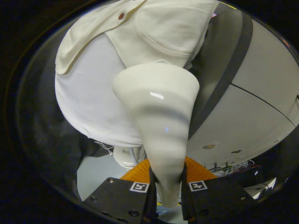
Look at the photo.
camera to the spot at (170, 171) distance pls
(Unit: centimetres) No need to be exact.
8 centimetres
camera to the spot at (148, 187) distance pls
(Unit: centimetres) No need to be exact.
6 centimetres
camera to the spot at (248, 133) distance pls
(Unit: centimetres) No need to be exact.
14 centimetres
